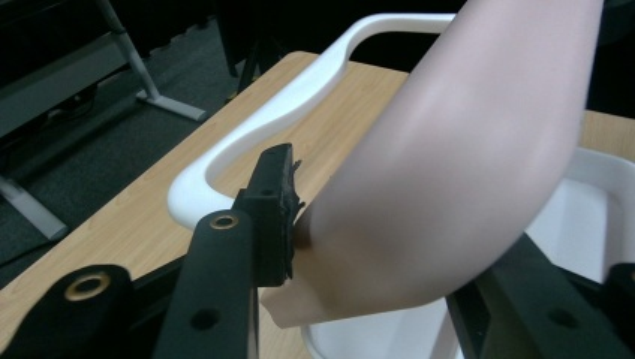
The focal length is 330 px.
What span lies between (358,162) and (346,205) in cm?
1.0

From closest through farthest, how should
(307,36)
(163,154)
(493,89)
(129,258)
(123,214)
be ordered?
(493,89)
(129,258)
(123,214)
(307,36)
(163,154)

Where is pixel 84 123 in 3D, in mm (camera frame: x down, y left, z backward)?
(-299, 1232, -1704)

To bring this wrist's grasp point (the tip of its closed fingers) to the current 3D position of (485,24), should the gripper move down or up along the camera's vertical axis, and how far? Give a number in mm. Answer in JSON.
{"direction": "up", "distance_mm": 27}

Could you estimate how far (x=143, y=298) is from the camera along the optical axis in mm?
68

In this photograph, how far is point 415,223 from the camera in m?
0.06

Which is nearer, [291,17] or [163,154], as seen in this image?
[291,17]

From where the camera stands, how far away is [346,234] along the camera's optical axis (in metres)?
0.07

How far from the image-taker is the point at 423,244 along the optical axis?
0.212ft

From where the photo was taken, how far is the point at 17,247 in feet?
3.94

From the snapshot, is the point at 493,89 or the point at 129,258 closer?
the point at 493,89

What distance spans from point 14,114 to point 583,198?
1.78 meters

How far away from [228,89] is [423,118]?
1922 millimetres

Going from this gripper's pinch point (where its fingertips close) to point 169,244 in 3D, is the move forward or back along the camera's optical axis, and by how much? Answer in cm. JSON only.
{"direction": "forward", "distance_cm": 26.3}

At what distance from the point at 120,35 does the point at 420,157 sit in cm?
191.1

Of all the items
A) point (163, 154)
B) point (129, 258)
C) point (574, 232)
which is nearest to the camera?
point (574, 232)

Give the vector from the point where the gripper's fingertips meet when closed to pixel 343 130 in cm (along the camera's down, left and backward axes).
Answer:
(-6.8, -3.4, -37.3)

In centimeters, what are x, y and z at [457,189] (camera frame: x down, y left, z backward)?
(0.2, -2.6, -6.0)

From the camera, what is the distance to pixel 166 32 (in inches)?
90.98

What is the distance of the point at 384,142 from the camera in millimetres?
66

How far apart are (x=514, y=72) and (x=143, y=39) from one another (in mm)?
2596

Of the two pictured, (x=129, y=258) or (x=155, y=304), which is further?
(x=129, y=258)

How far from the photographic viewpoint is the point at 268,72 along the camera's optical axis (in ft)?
2.00

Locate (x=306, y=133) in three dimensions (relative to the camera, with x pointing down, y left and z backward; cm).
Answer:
(-6.8, 1.7, -48.5)

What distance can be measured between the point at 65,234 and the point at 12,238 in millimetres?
203

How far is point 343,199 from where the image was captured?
0.241 ft

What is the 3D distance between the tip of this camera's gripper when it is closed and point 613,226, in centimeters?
22.9
